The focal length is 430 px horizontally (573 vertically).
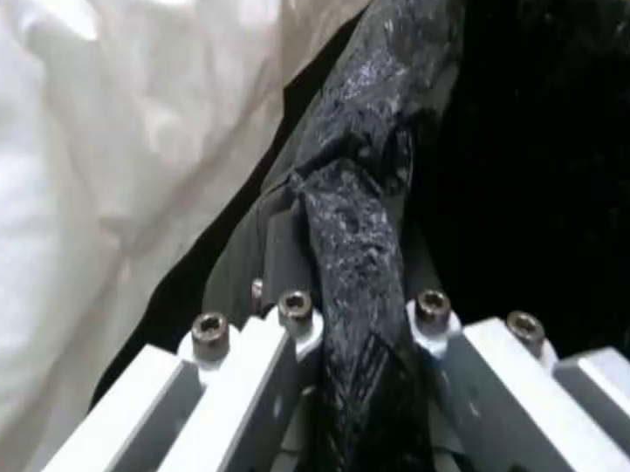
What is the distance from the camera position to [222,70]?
362mm

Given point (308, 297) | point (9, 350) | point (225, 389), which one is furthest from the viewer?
point (9, 350)

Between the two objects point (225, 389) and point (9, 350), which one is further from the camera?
point (9, 350)

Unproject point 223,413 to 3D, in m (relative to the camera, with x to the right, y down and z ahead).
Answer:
(-0.015, 0.022, 0.071)

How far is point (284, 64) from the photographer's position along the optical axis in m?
0.462

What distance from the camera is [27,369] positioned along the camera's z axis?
246 millimetres

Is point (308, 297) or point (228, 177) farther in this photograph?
point (228, 177)

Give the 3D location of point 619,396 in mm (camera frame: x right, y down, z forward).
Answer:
(51, 20, 74)

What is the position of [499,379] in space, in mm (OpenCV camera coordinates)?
(32, 18, 75)

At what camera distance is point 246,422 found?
7.1cm

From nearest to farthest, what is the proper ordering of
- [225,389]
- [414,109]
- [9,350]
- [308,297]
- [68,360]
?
[225,389] < [308,297] < [414,109] < [9,350] < [68,360]

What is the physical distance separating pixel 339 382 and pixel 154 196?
27.5 centimetres

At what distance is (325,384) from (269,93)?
0.356 meters

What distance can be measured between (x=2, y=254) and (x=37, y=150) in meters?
0.051

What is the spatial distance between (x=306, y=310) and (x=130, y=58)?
267 millimetres

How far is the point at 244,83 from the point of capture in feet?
1.254

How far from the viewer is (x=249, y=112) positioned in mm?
398

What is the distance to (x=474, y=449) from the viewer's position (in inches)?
3.35

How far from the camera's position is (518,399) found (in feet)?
0.233

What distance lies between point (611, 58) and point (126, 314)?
12.89 inches

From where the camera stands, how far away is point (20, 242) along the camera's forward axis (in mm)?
242

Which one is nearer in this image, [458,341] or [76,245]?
[458,341]
